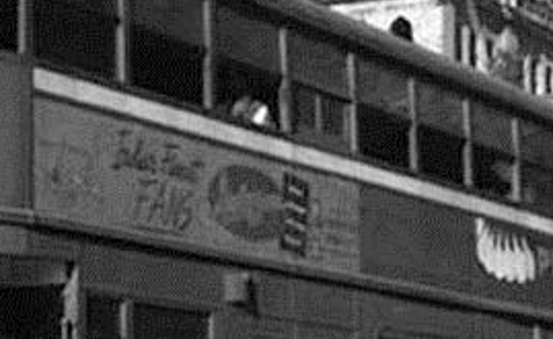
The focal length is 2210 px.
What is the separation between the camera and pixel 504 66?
224 feet

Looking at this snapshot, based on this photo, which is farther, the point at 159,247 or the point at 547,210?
the point at 547,210

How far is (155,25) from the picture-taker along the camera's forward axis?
15.2m

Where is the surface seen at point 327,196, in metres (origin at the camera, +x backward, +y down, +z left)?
(-17.06, 0.21, -0.40)

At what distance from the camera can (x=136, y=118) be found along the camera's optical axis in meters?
14.9

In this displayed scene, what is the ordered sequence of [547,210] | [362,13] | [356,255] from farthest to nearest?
[362,13], [547,210], [356,255]

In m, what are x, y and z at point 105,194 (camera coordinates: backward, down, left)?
(-14.55, 0.16, 1.12)

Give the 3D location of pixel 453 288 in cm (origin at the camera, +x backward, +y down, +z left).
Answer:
(-1891, 102, -151)

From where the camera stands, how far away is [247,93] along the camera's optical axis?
16.3m

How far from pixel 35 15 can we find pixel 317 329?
13.0 feet

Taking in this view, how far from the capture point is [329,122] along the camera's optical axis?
56.8 feet

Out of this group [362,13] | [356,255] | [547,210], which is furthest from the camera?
[362,13]

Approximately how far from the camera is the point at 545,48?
243ft

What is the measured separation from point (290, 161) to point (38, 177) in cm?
308

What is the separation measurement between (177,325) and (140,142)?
130cm

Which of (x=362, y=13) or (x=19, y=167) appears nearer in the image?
(x=19, y=167)

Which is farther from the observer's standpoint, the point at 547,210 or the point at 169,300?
the point at 547,210

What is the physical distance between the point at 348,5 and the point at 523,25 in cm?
736

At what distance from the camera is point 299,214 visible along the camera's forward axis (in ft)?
54.6

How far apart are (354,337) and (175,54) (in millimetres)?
3177

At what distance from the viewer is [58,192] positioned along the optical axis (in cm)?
1415

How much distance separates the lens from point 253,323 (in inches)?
630

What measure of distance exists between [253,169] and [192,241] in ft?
3.41
